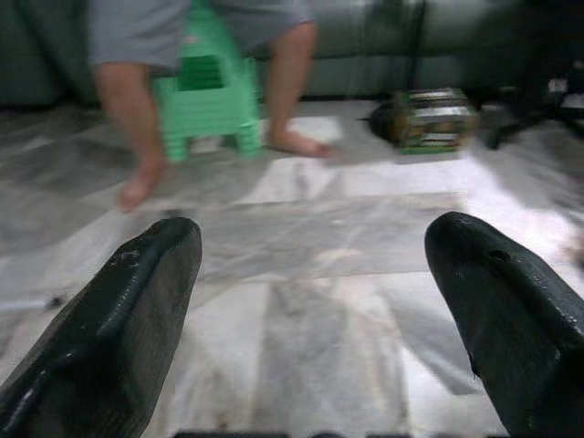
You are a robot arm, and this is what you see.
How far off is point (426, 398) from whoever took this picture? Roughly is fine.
I'd estimate 0.72 meters.
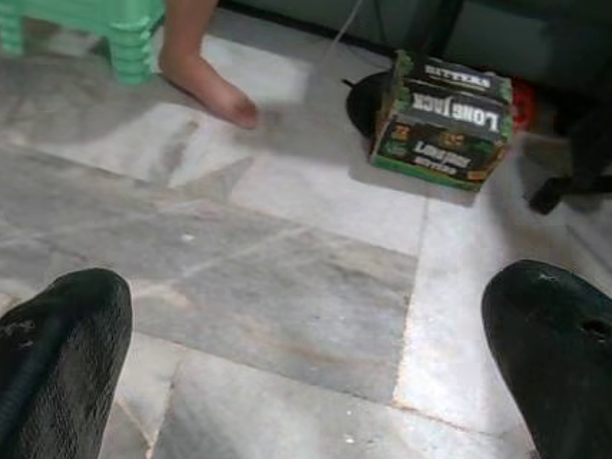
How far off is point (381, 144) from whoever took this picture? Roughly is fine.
I'd estimate 1.10 meters.
